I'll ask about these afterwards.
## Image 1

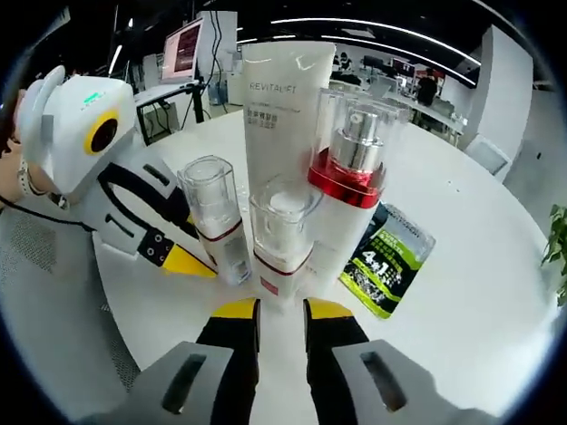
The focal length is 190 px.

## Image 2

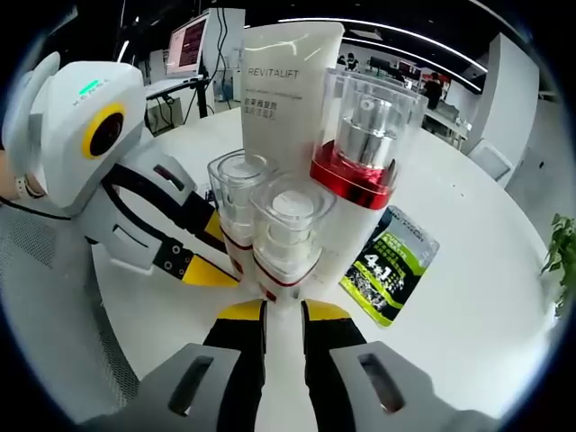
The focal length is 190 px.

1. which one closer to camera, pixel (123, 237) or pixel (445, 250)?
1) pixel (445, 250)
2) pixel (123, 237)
2) pixel (123, 237)
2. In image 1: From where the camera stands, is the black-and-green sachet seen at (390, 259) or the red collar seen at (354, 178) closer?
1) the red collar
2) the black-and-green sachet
1) the red collar
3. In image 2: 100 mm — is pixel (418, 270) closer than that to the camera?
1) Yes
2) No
2) No
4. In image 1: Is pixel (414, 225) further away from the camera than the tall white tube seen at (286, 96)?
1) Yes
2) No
1) Yes
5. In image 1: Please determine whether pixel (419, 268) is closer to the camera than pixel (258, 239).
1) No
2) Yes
1) No
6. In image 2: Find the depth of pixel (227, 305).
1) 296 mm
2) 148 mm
2) 148 mm
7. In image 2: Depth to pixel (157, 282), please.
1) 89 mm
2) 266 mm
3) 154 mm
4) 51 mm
3) 154 mm
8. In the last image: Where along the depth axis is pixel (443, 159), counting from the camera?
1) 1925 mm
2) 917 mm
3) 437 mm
3) 437 mm
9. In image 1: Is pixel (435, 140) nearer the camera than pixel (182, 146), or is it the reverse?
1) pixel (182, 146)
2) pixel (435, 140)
1) pixel (182, 146)
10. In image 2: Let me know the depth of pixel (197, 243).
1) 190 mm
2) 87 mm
1) 190 mm
